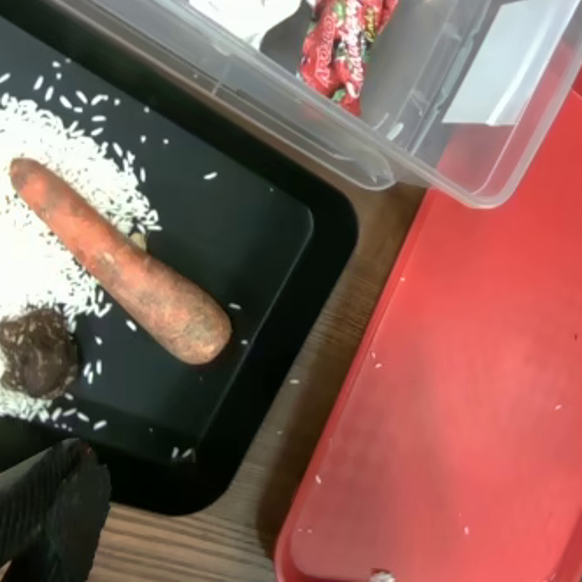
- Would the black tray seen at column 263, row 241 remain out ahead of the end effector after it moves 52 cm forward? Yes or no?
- No.
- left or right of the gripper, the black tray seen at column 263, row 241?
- Left.
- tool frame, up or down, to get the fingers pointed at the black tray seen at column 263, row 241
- Down.
